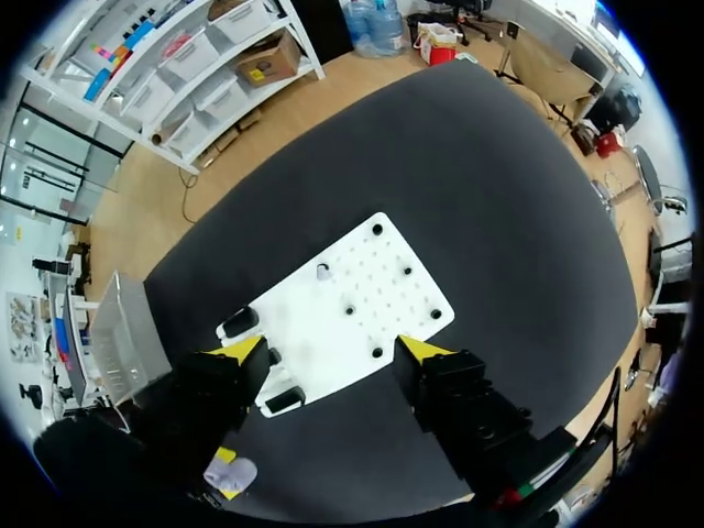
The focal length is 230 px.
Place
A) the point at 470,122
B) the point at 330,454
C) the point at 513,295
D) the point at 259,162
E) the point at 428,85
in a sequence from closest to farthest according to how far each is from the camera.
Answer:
the point at 513,295, the point at 330,454, the point at 470,122, the point at 428,85, the point at 259,162

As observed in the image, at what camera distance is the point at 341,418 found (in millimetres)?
257

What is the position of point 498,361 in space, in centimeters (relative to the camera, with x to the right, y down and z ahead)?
(20.3, 13.3, 22.0)

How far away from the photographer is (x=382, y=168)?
0.294m

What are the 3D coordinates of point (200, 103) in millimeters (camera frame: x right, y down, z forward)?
(-844, -937, 1010)

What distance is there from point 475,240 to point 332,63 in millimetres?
1777

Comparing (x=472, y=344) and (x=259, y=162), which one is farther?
(x=259, y=162)

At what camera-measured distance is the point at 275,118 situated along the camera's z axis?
1316 mm

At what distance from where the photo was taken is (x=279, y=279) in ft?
1.003

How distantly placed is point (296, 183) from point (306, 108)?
128.1 centimetres

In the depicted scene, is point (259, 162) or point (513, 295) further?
point (259, 162)

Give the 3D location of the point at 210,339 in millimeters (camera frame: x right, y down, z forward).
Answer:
(-209, 136, 323)

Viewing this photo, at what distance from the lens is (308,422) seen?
0.265 m

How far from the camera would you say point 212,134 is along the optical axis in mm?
1230

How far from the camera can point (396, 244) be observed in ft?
0.883

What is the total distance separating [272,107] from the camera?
1.343 metres

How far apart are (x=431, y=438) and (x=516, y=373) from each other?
143mm

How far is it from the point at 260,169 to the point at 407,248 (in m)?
0.258

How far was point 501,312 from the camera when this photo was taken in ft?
0.755

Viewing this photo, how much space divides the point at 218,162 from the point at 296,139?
1382 millimetres

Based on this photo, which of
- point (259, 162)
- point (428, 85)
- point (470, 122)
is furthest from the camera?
point (259, 162)

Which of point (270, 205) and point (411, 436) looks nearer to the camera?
point (411, 436)

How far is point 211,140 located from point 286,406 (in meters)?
1.609
